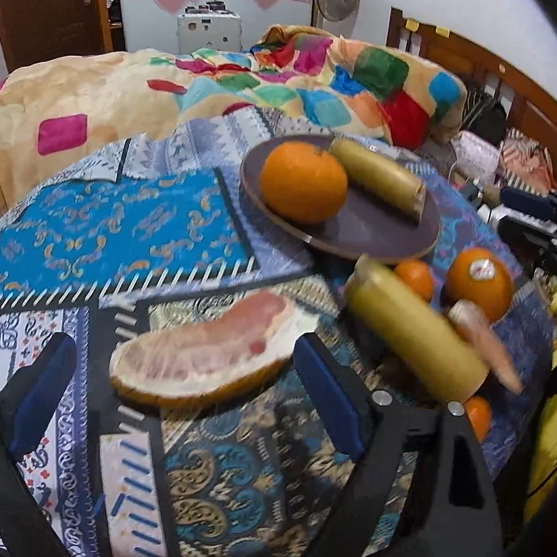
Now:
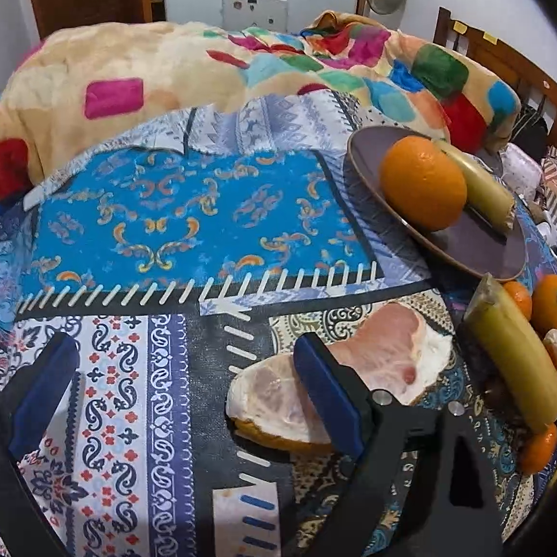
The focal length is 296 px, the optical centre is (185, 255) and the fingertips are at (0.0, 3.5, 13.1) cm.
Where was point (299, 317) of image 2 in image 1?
[173, 305]
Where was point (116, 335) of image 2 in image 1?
[41, 325]
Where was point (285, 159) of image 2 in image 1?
[185, 179]
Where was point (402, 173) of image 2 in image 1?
[276, 180]
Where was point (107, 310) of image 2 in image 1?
[36, 308]
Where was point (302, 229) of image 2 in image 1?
[188, 237]
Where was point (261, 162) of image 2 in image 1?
[163, 185]
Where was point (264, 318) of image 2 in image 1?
[145, 307]
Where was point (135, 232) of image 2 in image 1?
[59, 250]
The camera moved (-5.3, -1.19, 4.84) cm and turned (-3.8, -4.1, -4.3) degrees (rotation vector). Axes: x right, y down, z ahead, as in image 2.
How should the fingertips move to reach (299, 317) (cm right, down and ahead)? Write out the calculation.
Match in image 1: (173, 305)
Lens distortion: small
Without the rotation = (173, 305) rotated by (3.8, 4.1, 4.3) degrees = (191, 285)
Disparity in x = 191 − 299 = -108 px
Pixels from centre = 191 − 185 = 6 px
Depth = (focal length × move right − pixels from centre × move ahead) / disparity = (296 × (-5.3) − 6 × 4.84) / (-108) = (-1568.8 − 29.04) / (-108) = -1597.84 / (-108) = 14.8 cm
Right of the camera ≈ 6.1 cm
Down from the camera ≈ 3.3 cm
From the fingertips = (right, down, depth) − fingertips = (6.1, 3.3, 14.8) − (0.0, 3.5, 13.1) = (6.1, -0.2, 1.7) cm
Is that point where the fingertips would close? no
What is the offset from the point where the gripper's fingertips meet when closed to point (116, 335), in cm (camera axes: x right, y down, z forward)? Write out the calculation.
Match in image 1: (41, 325)
Lens distortion: too large to triangulate
Depth ≈ 14.0 cm
Right of the camera ≈ -3.4 cm
Down from the camera ≈ 4.0 cm
From the fingertips = (right, down, depth) − fingertips = (-3.4, 4.0, 14.0) − (0.0, 3.5, 13.1) = (-3.4, 0.5, 0.9) cm
Is that point where the fingertips would close? maybe
